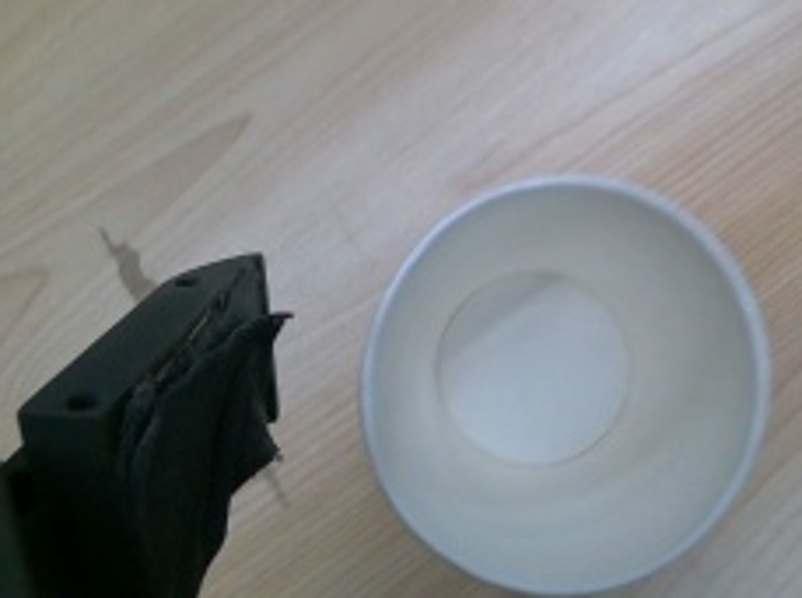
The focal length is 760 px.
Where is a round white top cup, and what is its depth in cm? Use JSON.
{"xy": [565, 358], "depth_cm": 21.2}
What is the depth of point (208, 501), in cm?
8.3
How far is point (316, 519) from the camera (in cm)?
20.9
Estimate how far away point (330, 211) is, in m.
0.216
